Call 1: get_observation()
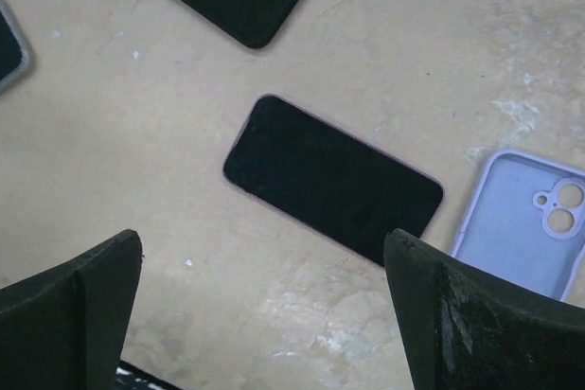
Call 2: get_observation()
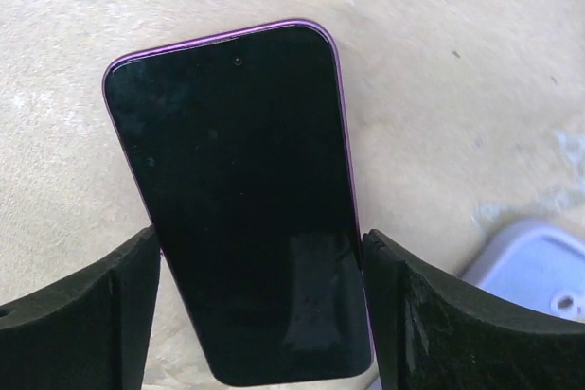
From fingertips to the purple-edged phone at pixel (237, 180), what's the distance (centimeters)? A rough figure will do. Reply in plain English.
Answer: 3 centimetres in a straight line.
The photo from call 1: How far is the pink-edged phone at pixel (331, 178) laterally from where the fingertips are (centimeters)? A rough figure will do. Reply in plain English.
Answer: Looks like 5 centimetres to the right.
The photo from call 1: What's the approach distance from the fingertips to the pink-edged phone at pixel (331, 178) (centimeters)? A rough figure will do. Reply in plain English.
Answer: Something like 11 centimetres.
